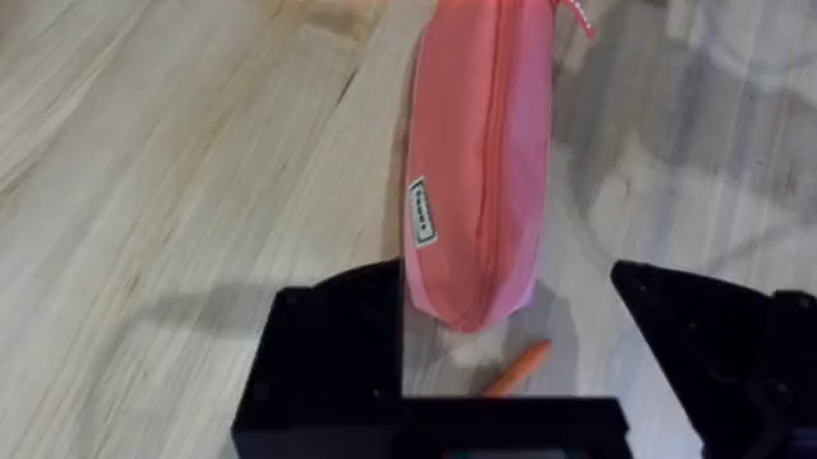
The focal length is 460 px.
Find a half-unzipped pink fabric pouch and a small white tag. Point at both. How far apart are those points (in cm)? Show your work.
Half-unzipped pink fabric pouch: at (480, 101), depth ~ 23.2 cm
Small white tag: at (418, 198), depth ~ 25.3 cm
Offset across the image ~ 5.6 cm
Depth offset = 25.3 - 23.2 = 2.1 cm
Straight-line distance = sqrt(offset across the image**2 + depth offset**2) = sqrt(5.6**2 + 2.1**2) = 6.0 cm
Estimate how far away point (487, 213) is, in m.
0.216
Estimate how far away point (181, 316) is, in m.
0.262
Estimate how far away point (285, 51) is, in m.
0.312
